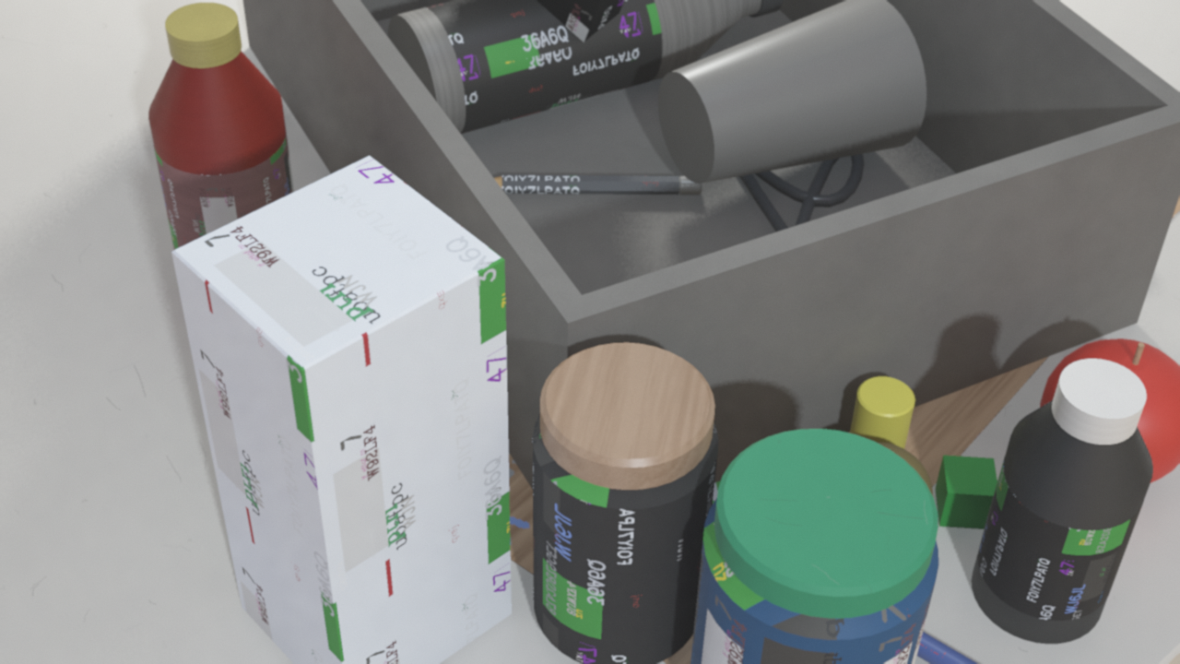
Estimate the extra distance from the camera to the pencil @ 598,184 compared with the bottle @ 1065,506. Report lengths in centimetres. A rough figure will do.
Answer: 24
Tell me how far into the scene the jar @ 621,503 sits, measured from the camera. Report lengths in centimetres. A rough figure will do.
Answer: 56
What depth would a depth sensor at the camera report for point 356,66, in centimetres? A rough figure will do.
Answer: 75
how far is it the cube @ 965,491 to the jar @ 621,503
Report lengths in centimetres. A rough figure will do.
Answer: 18
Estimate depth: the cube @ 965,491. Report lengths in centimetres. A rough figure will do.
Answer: 67
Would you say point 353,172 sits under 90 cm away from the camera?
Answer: Yes
